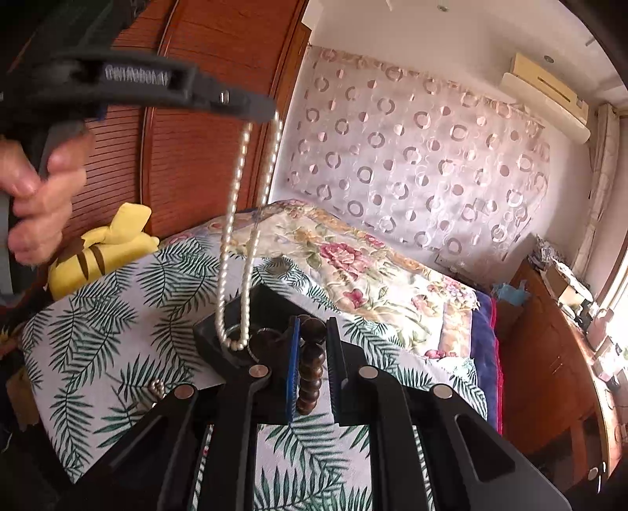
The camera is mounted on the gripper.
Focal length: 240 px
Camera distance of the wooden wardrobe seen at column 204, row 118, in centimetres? 82.1cm
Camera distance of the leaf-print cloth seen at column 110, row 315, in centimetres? 27.1cm
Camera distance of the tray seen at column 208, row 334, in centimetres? 26.1cm
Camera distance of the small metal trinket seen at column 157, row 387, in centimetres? 21.7cm
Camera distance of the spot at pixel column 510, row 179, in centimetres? 133.0cm
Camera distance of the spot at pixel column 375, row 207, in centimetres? 201.8cm
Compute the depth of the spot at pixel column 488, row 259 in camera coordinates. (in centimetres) 164.7cm
